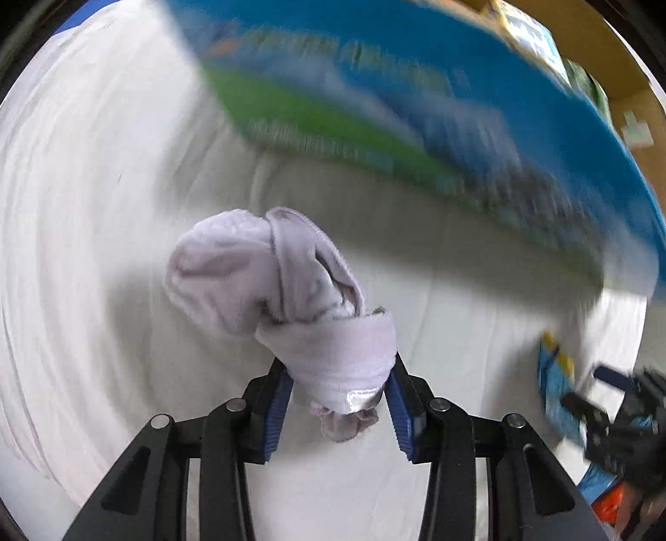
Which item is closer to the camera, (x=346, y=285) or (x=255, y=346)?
(x=346, y=285)

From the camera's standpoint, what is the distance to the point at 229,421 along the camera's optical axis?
0.206 ft

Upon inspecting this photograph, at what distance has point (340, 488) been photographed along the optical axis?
0.400 ft

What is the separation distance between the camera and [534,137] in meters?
0.074

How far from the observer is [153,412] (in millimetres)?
113

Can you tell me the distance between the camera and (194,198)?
4.62 inches

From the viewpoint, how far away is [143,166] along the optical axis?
11.4 cm

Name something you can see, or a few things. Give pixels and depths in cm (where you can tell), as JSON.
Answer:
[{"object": "cardboard box", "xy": [419, 101]}, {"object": "crumpled lilac cloth", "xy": [273, 276], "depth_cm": 8.7}, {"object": "green pack", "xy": [587, 80]}, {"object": "yellow-blue pack", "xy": [526, 32]}]

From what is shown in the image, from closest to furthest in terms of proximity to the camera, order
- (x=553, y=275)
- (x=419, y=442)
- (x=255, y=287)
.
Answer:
(x=419, y=442) < (x=255, y=287) < (x=553, y=275)

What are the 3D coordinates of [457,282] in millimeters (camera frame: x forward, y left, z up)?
(133, -68, -6)

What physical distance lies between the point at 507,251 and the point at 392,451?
0.141 meters

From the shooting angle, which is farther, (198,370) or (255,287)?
(198,370)

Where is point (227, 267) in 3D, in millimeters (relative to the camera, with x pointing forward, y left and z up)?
(87, 37, 1)

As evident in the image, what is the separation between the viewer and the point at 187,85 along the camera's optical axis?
0.115 m

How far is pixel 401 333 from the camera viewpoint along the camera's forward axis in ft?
0.417

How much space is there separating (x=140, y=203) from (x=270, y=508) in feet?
0.672

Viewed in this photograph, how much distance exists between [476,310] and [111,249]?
0.695 feet

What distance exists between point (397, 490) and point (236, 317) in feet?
0.504
